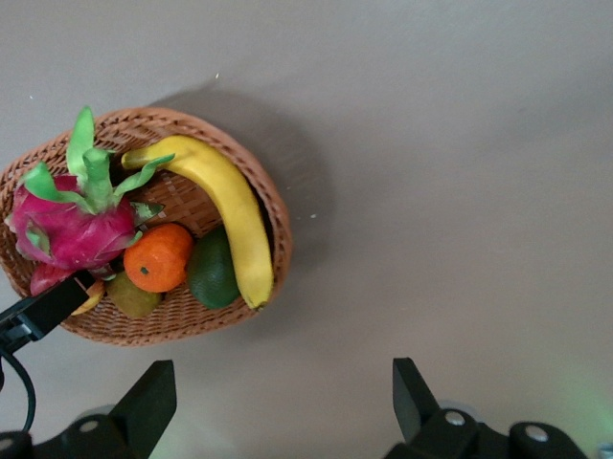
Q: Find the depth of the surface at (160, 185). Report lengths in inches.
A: Approximately 15.1 inches
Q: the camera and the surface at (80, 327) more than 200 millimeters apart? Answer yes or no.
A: Yes
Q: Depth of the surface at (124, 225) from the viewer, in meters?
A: Approximately 0.352 meters
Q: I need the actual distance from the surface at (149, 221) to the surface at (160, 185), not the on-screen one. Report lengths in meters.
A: Approximately 0.043 meters
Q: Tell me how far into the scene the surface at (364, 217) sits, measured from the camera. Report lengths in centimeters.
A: Approximately 39.8 centimeters
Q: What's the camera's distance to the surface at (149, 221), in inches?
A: Approximately 15.7 inches
